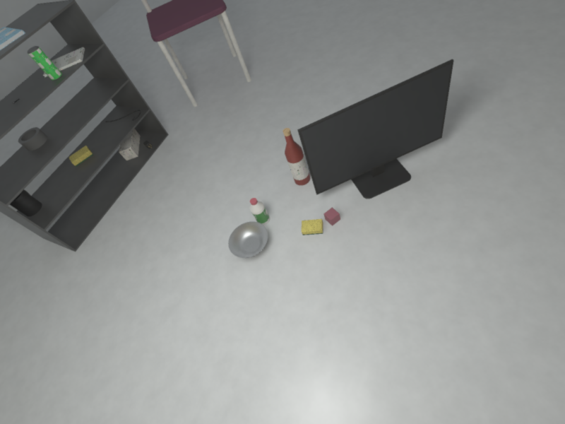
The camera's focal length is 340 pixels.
Q: Please report the distance between the lens and the block at [332, 216]. Answer in meters. Just the number.
A: 1.36
Q: Which one is more in the foreground, the sponge at [312, 227] or pixel [277, 44]?
A: sponge at [312, 227]
Q: Can you tell if the bowl at [248, 239] is more than 0.82 meters away from the camera?
A: yes
Q: how far away is the bottle at [296, 160] from the camera in this shot
Answer in meters. Just the number.
A: 1.42
Q: From this vantage point, how far off is pixel [489, 114], in meters? Just the number.
A: 1.50
Q: How far from the bowl at [248, 239] is the block at [332, 216], in meters? Just the number.
A: 0.37
Q: what depth is pixel [312, 230] at
Answer in meters. Just the number.
A: 1.36
Q: How far does pixel [248, 242] lie from the point of view of this shot, in meters? Just the number.
A: 1.44
